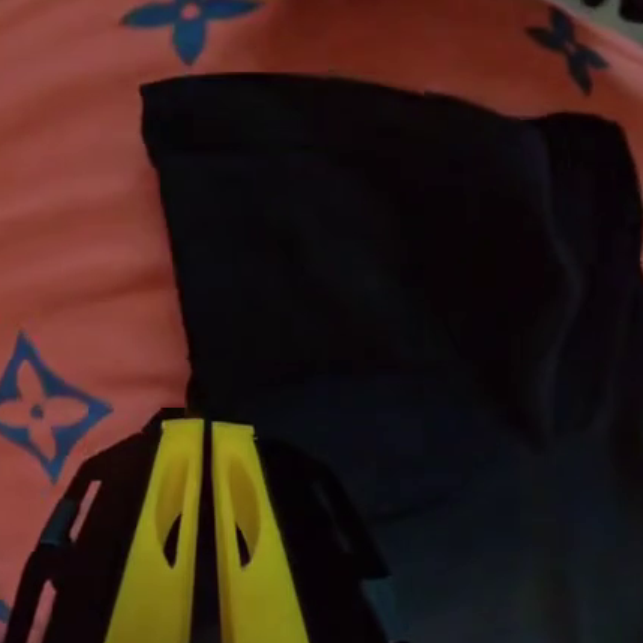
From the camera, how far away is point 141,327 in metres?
0.243

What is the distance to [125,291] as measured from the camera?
23.7 cm

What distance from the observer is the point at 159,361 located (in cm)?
24.9

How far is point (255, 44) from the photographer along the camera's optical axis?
0.222 m

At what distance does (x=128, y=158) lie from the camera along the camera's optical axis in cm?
22.0

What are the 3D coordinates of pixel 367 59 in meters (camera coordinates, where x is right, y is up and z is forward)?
(0.036, 0.154, 0.235)

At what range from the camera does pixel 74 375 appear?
240 mm

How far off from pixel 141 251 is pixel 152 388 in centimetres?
8.8

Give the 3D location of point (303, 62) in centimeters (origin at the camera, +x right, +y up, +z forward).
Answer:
(-0.1, 14.9, 22.9)

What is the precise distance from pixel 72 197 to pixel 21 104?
72mm

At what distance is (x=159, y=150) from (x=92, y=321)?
11.1 centimetres

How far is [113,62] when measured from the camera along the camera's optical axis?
209 mm

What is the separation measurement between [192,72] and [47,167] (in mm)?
101

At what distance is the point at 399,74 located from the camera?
0.241m

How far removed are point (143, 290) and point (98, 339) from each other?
0.044 metres

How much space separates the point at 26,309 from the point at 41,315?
0.037 ft

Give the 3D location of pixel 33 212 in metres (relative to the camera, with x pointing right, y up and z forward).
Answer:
(-0.165, 0.075, 0.213)

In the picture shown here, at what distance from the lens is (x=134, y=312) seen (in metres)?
0.240
